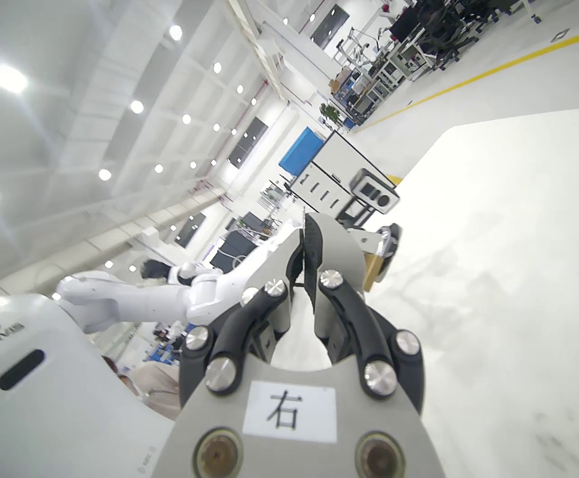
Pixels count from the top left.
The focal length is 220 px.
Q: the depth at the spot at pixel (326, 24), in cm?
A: About 521.0 centimetres.
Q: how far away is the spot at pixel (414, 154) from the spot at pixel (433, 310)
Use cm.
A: About 256.0 centimetres.
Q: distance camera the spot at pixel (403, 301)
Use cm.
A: About 35.5 centimetres.
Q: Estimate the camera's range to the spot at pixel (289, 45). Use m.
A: About 4.662 metres.
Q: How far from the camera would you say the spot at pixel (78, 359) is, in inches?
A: About 12.4 inches.
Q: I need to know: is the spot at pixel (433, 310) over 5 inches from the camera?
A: Yes.
